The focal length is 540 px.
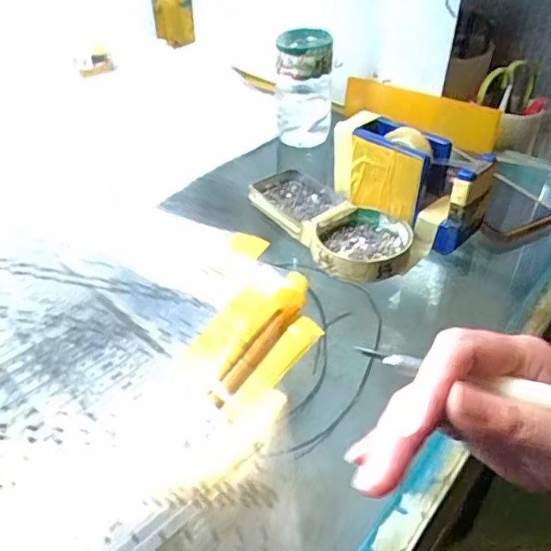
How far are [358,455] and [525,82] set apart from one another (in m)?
0.58

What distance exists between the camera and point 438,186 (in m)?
0.47

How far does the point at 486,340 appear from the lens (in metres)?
0.22

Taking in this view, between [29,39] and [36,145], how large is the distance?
0.14 metres

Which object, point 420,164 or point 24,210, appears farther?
point 24,210

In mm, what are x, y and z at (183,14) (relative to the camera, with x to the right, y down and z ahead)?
(-142, -402, 824)

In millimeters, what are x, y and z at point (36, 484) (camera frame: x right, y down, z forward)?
(-123, 107, 275)

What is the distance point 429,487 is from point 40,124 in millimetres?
717

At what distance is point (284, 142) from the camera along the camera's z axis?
0.65m

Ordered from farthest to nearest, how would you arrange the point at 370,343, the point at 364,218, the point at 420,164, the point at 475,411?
1. the point at 370,343
2. the point at 364,218
3. the point at 420,164
4. the point at 475,411

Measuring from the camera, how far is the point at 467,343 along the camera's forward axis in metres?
0.21

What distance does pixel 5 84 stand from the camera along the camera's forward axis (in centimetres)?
74.2

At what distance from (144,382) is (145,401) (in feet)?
0.04

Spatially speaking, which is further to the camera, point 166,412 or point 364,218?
point 364,218

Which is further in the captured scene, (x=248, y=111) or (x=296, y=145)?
(x=248, y=111)

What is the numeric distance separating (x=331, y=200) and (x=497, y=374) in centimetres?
32.7

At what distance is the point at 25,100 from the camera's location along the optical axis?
0.76m

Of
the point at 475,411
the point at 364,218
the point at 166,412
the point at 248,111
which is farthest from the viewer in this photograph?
the point at 248,111

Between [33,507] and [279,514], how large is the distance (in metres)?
0.12

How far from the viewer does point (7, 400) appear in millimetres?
312

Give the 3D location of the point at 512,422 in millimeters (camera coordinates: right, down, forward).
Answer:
(90, 56, 203)

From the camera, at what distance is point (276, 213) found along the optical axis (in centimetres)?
49.9

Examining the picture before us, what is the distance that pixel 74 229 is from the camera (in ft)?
2.80
